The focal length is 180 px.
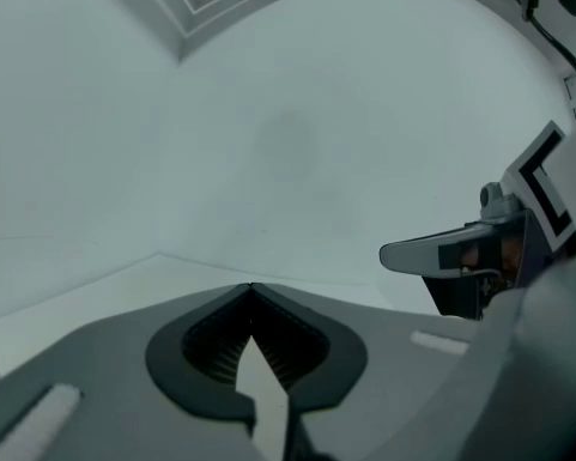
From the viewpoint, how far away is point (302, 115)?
53.2cm

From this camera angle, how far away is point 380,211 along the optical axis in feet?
1.927

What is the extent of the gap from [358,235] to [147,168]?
767 millimetres

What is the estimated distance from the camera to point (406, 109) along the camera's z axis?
0.524m

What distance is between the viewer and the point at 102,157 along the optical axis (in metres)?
0.301

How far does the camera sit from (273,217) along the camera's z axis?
1.940 feet

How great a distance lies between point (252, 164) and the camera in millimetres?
560

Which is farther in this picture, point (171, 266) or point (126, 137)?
point (171, 266)

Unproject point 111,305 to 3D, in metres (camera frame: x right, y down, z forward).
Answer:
(-0.389, 0.197, 0.292)

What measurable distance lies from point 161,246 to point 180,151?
384mm

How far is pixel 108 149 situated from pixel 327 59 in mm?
797

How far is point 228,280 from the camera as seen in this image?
0.549 meters

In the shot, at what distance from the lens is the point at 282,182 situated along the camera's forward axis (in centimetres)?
57.1

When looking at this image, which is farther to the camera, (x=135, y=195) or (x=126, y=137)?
(x=135, y=195)

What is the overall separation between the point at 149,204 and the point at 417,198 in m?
0.960

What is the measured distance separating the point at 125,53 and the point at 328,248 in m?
0.904

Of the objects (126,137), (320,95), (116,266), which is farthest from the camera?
(320,95)

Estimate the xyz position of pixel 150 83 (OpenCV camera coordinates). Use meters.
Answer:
(-0.461, -0.499, 0.377)

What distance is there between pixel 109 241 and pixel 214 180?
0.396 m

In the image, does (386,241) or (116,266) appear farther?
(386,241)

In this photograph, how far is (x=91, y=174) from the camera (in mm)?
281

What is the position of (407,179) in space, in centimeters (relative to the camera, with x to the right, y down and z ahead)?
(41.8, -16.1, 56.9)

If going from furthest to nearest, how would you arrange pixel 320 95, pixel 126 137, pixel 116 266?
pixel 320 95
pixel 116 266
pixel 126 137
